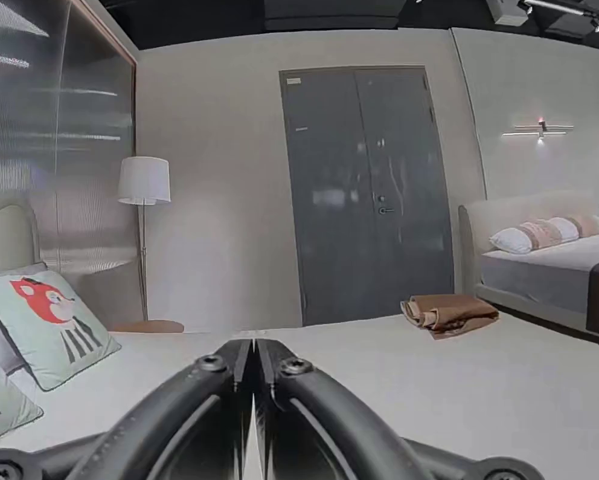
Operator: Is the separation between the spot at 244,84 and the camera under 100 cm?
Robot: no
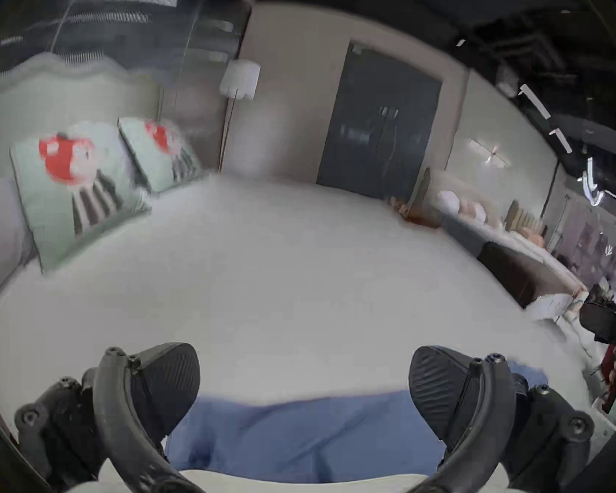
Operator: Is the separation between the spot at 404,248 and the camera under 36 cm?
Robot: no
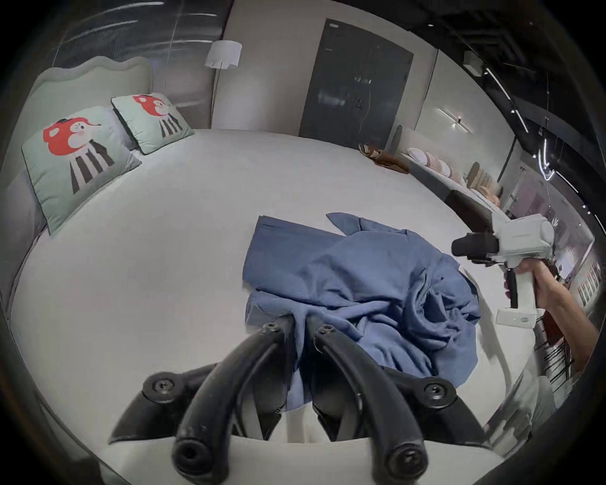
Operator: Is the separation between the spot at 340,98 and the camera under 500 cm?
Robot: yes
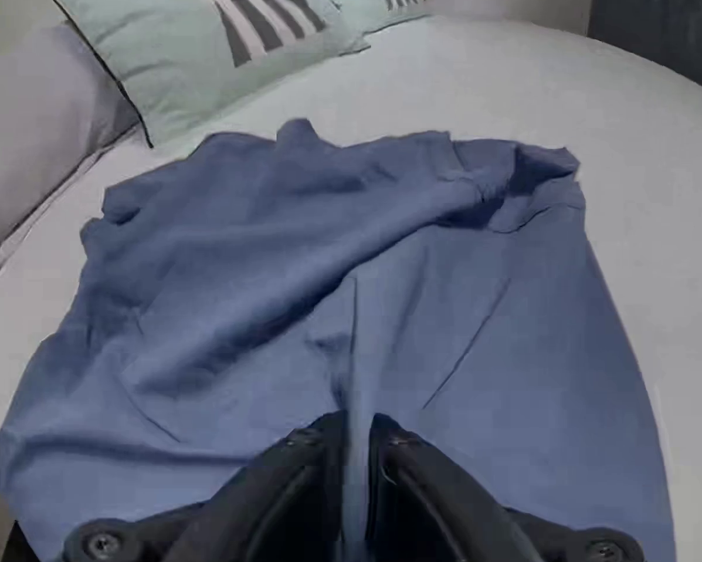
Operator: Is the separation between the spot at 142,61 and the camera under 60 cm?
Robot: yes
